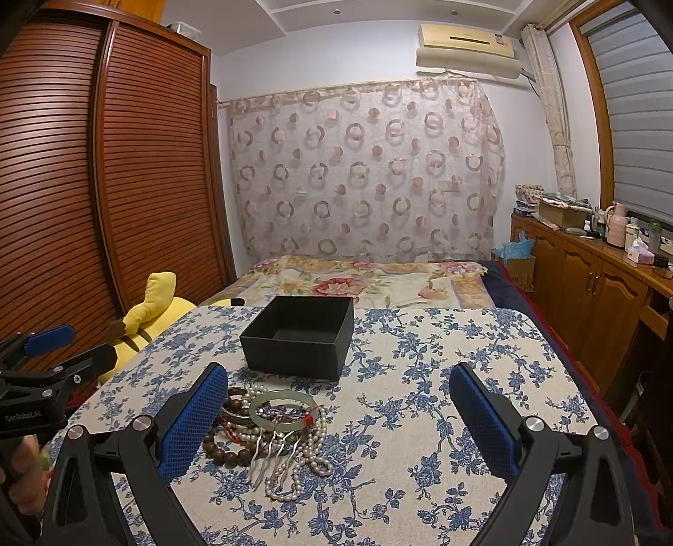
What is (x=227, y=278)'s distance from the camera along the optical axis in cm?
150.9

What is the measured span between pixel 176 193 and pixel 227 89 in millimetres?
1665

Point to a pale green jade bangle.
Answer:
(283, 409)

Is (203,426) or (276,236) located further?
(276,236)

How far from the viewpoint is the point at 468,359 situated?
12.76 inches

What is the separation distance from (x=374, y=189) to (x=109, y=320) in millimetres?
1968

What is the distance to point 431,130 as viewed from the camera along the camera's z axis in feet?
6.11

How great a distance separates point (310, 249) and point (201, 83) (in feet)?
5.29

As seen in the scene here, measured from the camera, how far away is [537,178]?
177.3 cm

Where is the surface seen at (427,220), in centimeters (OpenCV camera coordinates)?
(73.5, -43.5, 210.9)

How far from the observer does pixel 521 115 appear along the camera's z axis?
1.63 meters

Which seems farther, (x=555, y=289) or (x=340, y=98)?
(x=340, y=98)

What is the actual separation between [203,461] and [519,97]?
2769 mm

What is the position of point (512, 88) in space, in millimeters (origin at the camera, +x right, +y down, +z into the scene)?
(1477, -1607, 1562)

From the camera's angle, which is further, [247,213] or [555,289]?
[247,213]

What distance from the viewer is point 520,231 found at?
70.58 inches

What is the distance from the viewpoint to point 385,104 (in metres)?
1.86

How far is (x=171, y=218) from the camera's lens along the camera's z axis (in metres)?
1.04
